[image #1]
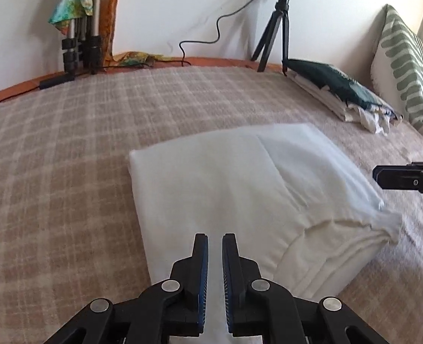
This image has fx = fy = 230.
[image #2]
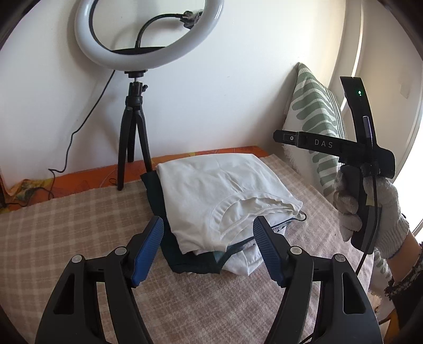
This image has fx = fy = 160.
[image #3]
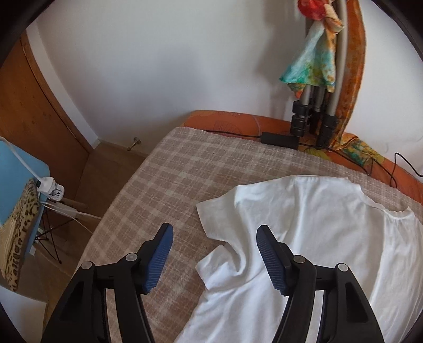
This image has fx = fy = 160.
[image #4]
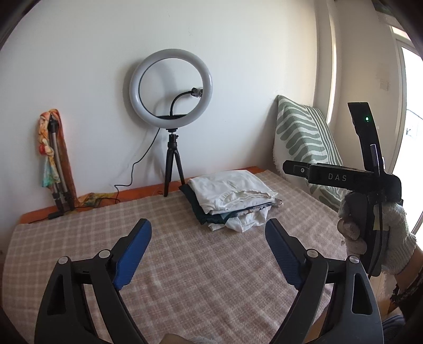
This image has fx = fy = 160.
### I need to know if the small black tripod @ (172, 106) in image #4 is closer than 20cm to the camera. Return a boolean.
false

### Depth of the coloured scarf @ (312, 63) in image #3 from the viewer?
13.2cm

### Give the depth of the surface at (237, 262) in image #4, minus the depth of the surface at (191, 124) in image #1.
5.0cm

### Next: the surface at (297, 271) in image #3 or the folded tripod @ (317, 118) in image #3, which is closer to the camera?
the surface at (297, 271) in image #3

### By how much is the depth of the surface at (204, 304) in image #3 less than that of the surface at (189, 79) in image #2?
18.7cm

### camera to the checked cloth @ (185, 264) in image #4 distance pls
31.3cm

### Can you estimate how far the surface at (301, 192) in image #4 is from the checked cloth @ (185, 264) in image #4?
56.8cm

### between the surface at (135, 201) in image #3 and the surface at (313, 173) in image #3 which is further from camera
the surface at (135, 201) in image #3

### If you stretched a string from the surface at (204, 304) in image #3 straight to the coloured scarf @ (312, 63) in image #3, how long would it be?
31.0cm

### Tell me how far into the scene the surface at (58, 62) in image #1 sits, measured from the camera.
35.4cm

